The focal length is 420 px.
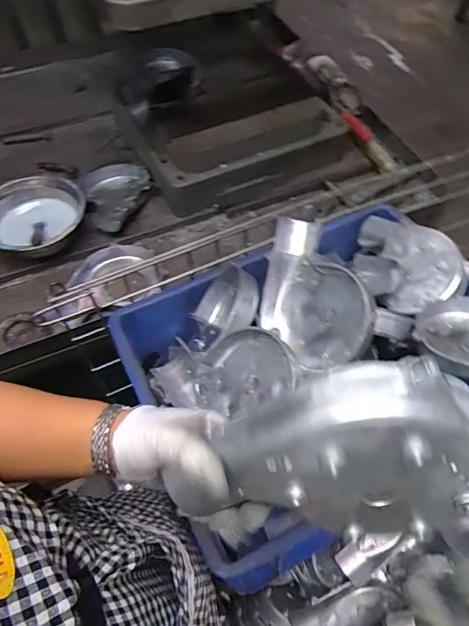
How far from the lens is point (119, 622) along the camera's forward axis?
0.295m

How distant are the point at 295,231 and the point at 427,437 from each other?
15.35 inches

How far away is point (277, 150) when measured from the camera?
933 millimetres

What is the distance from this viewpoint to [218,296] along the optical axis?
25.77 inches

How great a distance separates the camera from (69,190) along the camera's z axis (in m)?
0.903

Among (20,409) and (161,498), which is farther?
(161,498)

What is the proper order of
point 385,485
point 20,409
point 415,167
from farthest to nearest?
point 415,167 → point 20,409 → point 385,485

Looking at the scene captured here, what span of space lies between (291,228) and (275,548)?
38.5 cm

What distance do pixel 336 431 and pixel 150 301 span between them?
0.499 metres

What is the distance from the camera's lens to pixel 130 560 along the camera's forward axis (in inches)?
12.81

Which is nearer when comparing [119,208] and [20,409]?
[20,409]

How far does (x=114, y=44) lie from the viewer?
1.193 m

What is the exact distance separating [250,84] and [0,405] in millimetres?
904

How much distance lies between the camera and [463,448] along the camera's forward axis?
21.4 centimetres

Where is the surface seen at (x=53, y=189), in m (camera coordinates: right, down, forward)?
(-0.363, -0.244, 0.899)

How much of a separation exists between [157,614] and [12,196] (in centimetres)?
80.8

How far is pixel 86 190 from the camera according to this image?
38.46 inches

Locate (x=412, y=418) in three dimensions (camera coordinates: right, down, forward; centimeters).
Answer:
(8.9, 5.3, 20.1)

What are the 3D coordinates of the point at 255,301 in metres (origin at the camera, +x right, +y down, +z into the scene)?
(0.029, -0.012, 0.557)

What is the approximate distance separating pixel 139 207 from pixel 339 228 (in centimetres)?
40.5

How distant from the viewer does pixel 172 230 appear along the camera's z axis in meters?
0.906

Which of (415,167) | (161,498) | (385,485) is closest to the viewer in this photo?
(385,485)

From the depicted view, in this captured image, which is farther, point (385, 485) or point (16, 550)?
point (385, 485)
